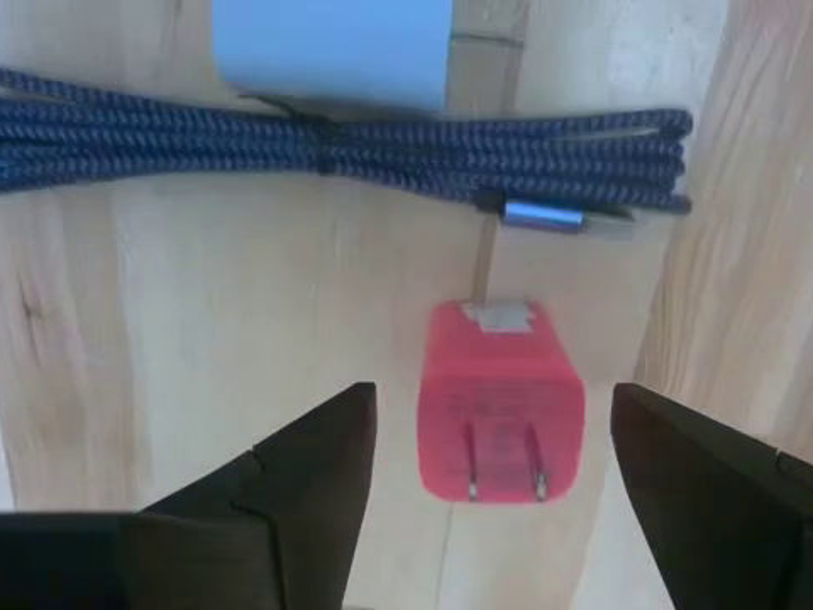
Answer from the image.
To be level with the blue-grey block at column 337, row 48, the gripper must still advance 1.5 centimeters.
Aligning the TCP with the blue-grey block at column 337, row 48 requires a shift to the left.
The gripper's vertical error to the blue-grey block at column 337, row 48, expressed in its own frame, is 6.5 centimeters up.
